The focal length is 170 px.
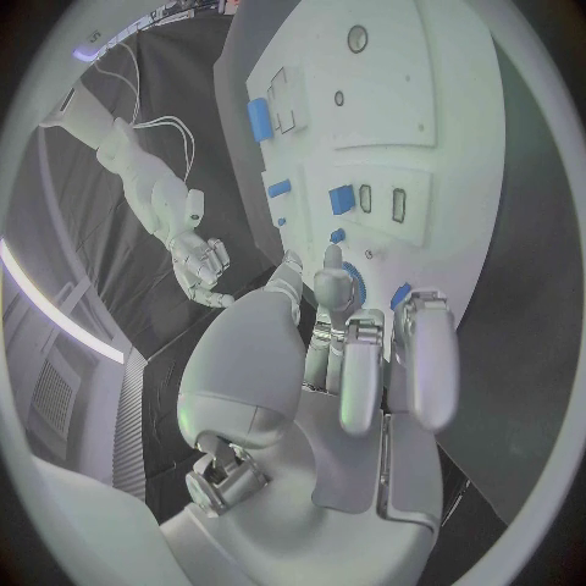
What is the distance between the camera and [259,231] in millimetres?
630

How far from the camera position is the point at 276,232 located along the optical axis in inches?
18.30

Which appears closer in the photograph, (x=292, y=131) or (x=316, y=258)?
(x=292, y=131)

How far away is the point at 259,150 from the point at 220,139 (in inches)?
31.44

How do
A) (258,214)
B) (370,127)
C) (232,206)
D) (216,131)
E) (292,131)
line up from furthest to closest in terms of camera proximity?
(232,206) > (216,131) > (258,214) > (292,131) > (370,127)

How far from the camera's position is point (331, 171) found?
0.583 ft

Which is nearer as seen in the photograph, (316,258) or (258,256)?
(316,258)

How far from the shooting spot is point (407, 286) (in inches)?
5.91

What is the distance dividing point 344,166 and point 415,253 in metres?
0.103

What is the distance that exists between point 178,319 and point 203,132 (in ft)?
3.647

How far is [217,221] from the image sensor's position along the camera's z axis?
42.09 inches

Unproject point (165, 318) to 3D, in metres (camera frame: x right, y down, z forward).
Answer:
(-1.046, 0.153, 1.081)

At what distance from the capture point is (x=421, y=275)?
132 mm

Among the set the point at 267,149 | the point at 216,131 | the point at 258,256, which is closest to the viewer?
the point at 267,149

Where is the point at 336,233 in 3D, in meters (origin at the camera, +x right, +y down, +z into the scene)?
(0.054, -0.064, 0.209)

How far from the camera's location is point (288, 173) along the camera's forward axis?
0.828 feet

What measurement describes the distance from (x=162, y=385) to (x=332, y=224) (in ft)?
4.415

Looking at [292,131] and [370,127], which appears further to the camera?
[292,131]

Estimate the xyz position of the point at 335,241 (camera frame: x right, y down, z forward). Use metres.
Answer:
(0.052, -0.056, 0.210)

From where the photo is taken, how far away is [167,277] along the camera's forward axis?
1028mm

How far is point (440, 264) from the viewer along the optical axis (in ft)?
0.361

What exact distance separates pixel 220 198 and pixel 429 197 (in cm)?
120.0

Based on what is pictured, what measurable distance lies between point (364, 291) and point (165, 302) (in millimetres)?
1394
